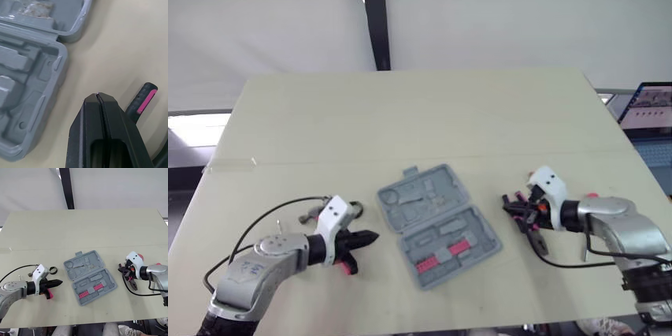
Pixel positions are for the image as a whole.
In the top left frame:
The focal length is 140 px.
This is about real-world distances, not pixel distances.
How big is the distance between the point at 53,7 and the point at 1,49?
85 millimetres

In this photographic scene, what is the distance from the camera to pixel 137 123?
0.134 metres

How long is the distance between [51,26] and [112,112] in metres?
0.131

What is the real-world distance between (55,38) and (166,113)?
0.136 meters

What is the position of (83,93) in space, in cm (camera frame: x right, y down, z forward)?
(-0.1, 1.0, 14.6)

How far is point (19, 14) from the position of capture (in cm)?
17.2

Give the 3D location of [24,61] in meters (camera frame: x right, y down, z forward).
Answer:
(-0.063, -0.024, 0.145)

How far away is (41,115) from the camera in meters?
0.123

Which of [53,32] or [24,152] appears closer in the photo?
[24,152]

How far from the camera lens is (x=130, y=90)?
0.472 feet

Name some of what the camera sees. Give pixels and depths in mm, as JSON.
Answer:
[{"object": "pliers", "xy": [145, 98], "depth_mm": 128}]

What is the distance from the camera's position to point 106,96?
0.086 metres

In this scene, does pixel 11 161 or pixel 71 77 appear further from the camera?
pixel 71 77

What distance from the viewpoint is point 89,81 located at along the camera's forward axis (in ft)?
0.491

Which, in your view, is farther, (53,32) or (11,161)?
(53,32)

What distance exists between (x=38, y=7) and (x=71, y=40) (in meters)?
0.071

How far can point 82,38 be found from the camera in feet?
0.552

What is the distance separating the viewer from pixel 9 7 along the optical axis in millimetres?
184
